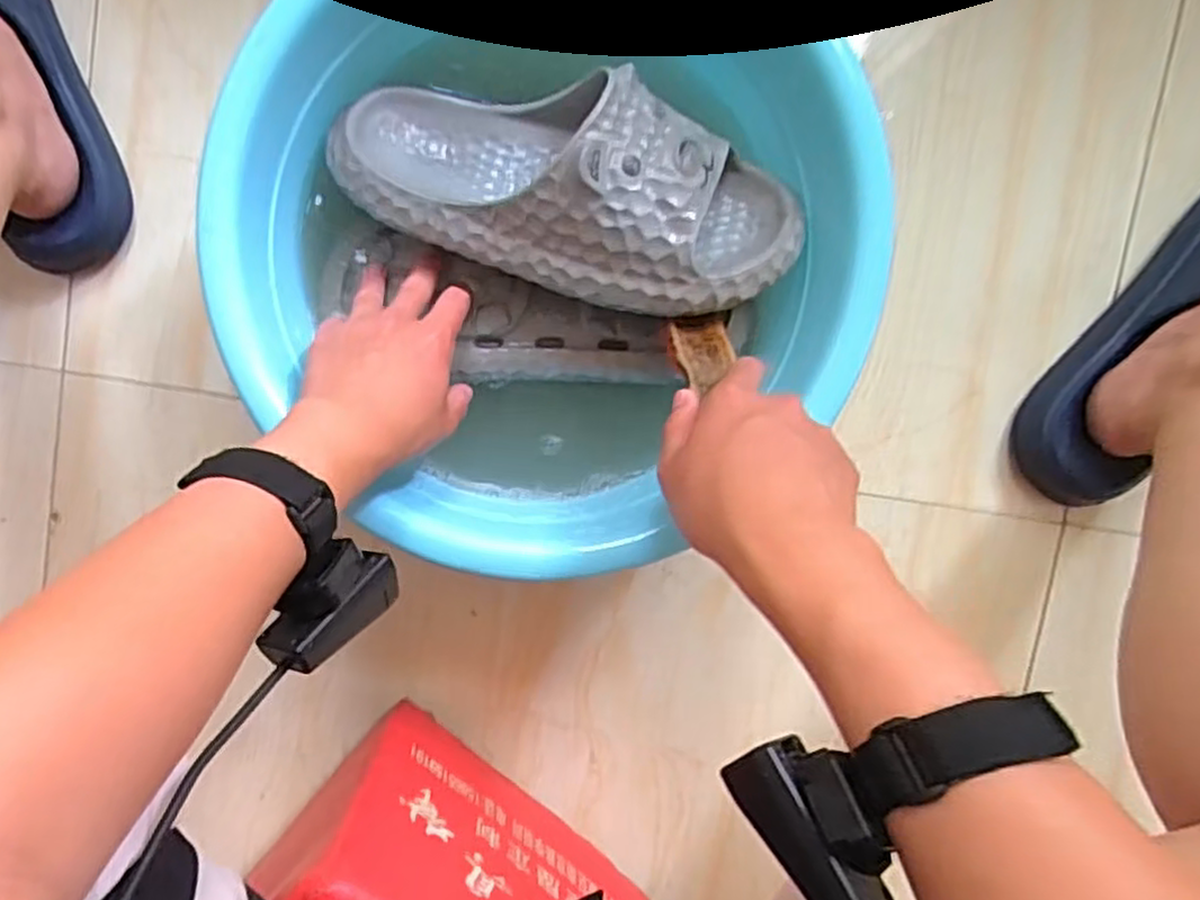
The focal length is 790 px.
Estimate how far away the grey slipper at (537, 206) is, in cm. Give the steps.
Edge pixels: (362, 95), (798, 260)
Real size across the view ≈ 28.2 cm
Apparent size = sqrt((798 - 362)^2 + (260 - 95)^2) = 466 px
Distance from the camera = focal length * real size / apparent size = 790 * 28.2 / 466 = 47.8 cm
